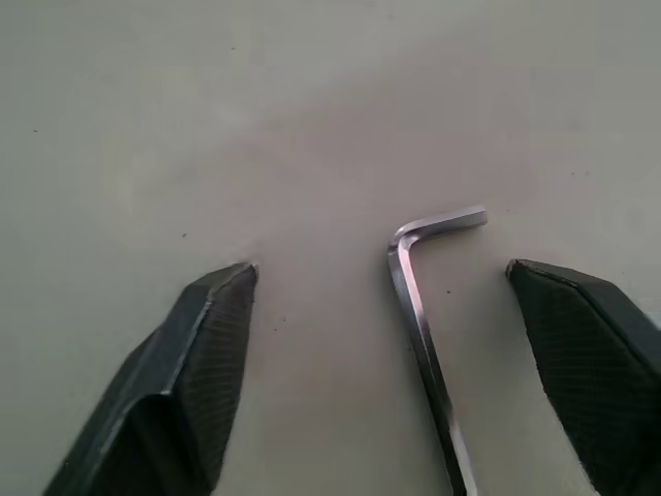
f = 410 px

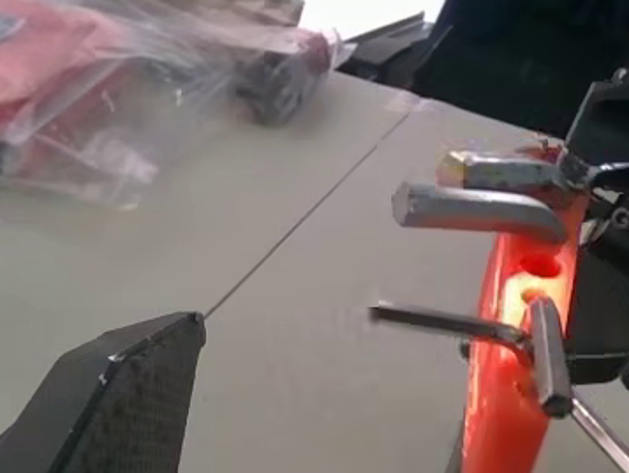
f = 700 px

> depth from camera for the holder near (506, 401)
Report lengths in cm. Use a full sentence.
The holder near (506, 401) is at a depth of 9.3 cm.
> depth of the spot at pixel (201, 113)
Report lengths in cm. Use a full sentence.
The spot at pixel (201, 113) appears at a camera distance of 58.2 cm.
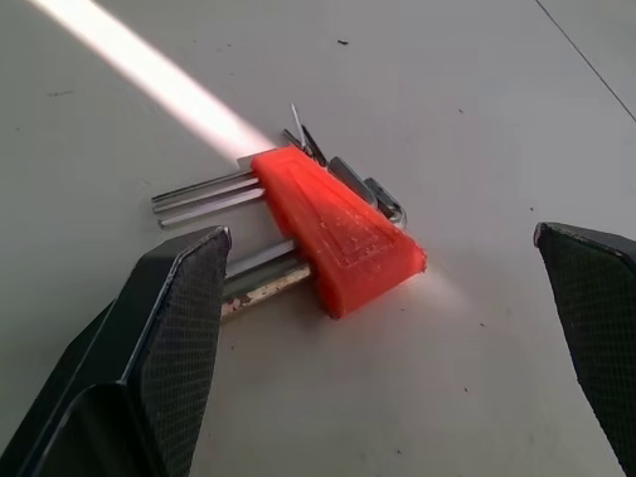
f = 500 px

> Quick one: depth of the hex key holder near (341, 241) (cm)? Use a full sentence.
The depth of the hex key holder near (341, 241) is 11.6 cm.
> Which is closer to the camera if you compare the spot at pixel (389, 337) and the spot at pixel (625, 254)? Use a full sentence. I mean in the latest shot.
Of the spot at pixel (389, 337) and the spot at pixel (625, 254), nearest the camera position is the spot at pixel (625, 254).
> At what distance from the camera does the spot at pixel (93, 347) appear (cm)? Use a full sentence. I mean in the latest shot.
Seen from the camera, the spot at pixel (93, 347) lies at a depth of 6.1 cm.
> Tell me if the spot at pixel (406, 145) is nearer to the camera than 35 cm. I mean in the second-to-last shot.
no
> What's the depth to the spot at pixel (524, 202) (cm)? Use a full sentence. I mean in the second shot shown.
The camera sees the spot at pixel (524, 202) at a depth of 10.3 cm.
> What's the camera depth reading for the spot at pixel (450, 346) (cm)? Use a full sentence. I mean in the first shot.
The range from the camera to the spot at pixel (450, 346) is 9.6 cm.
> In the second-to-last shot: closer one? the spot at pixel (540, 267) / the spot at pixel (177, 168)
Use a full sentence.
The spot at pixel (540, 267) and the spot at pixel (177, 168) differ in depth, and the closer of them is the spot at pixel (540, 267).
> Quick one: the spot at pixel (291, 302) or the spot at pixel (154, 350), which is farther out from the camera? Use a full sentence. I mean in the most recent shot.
Comparing the spot at pixel (154, 350) with the spot at pixel (291, 302), the object at greater depth is the spot at pixel (291, 302).
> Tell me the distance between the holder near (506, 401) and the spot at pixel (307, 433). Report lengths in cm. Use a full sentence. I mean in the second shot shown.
The vector from the holder near (506, 401) to the spot at pixel (307, 433) has a length of 24.6 cm.
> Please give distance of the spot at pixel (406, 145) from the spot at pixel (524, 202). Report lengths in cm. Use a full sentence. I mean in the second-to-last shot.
The 3D distance between the spot at pixel (406, 145) and the spot at pixel (524, 202) comes to 53.2 cm.
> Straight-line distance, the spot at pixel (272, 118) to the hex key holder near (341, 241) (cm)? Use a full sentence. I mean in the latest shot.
The Euclidean distance from the spot at pixel (272, 118) to the hex key holder near (341, 241) measures 5.9 cm.
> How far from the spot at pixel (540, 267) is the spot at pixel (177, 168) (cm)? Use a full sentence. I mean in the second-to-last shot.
A straight line from the spot at pixel (177, 168) to the spot at pixel (540, 267) would be 44.9 cm long.
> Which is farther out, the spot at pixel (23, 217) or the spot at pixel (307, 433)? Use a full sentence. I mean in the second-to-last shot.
Between the spot at pixel (23, 217) and the spot at pixel (307, 433), the one lying at greater depth is the spot at pixel (23, 217).
